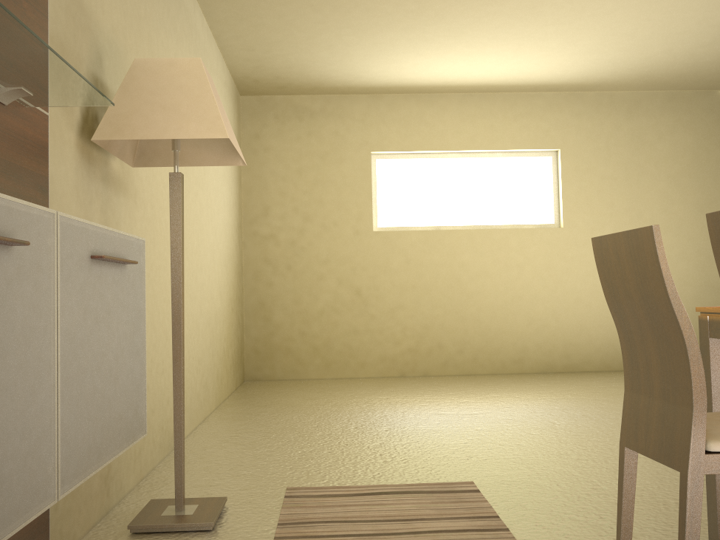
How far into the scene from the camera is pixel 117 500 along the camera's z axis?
109 inches

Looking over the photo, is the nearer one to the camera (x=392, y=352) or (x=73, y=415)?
(x=73, y=415)

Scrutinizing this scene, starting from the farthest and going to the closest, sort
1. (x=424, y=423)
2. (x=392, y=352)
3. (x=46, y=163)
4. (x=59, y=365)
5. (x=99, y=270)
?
1. (x=392, y=352)
2. (x=424, y=423)
3. (x=46, y=163)
4. (x=99, y=270)
5. (x=59, y=365)

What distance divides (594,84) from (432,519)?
5.63 m

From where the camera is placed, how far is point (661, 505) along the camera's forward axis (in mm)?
2603

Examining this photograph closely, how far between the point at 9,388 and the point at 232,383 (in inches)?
197

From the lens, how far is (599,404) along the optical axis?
195 inches

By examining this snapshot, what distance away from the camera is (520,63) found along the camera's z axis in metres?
6.13

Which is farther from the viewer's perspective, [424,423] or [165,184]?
[424,423]

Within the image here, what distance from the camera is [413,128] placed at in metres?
6.96

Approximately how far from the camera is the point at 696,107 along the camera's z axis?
710cm

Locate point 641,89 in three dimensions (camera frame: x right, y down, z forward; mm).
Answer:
(3004, -1932, 7014)

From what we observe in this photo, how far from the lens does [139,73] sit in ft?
8.12

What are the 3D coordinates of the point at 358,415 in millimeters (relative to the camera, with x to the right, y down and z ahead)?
(-11, 1043, 4702)

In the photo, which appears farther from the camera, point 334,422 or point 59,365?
point 334,422

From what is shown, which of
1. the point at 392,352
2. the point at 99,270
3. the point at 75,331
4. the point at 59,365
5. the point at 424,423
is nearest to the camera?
the point at 59,365

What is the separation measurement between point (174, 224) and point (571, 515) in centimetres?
190

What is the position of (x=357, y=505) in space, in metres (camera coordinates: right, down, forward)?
(-0.01, 0.96, 2.66)

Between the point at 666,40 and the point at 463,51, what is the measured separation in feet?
5.68

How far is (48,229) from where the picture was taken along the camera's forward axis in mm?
1244

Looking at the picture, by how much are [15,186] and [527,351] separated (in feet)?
19.3

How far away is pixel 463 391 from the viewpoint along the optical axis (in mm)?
5774

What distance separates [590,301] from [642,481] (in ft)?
13.9
